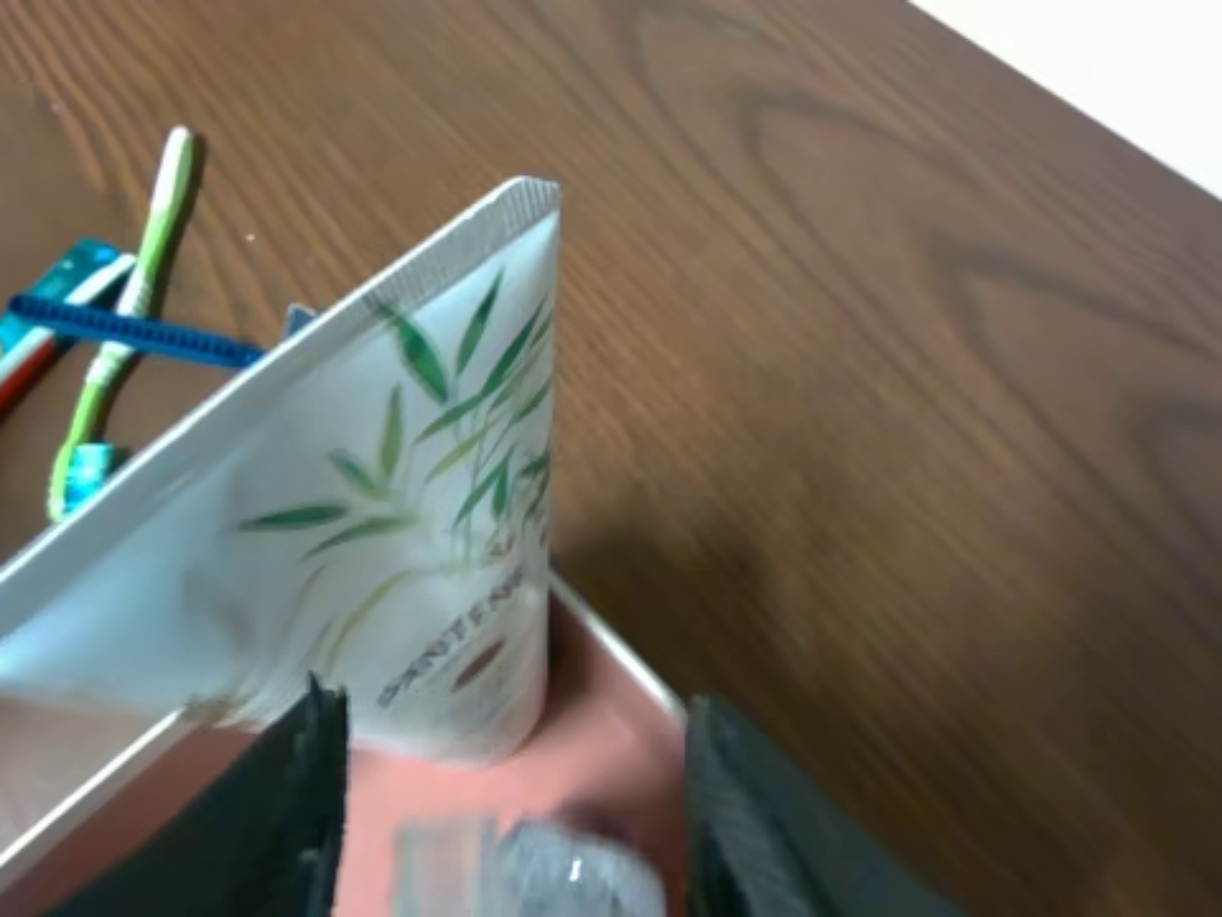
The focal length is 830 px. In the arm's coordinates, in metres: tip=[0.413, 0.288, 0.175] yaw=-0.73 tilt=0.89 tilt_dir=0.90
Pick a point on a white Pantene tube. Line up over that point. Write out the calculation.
White Pantene tube: pixel (309, 538)
Spot straight below the gripper: (559, 821)
Gap right in the picture ≈ -0.023 m
Gap up in the picture ≈ 0.023 m
Picture right, in the arm's axes = (cos(yaw), sin(yaw)) = (cos(-0.73), sin(-0.73)) = (0.745, -0.667)
Picture up, in the arm's axes = (-sin(yaw), cos(yaw)) = (0.667, 0.745)
Move = gap right × picture right + gap up × picture up = -0.023 × (0.745, -0.667) + 0.023 × (0.667, 0.745) = (-0.002, 0.032) m
New position = tip + move = (0.413, 0.288) + (-0.002, 0.032) = (0.411, 0.320) m
Length of the move = √((-0.002)² + 0.032²) = 0.032 m
Lined up before moving (within 0.02 m)? 0.032 ≥ 0.02, so no
